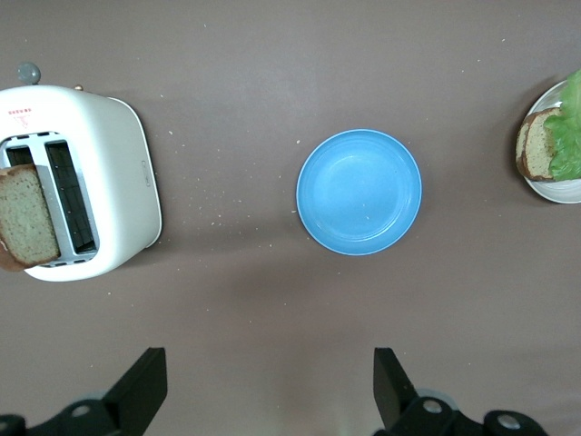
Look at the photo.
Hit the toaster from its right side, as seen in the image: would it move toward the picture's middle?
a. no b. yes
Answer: a
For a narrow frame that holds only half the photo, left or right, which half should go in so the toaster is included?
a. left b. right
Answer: a
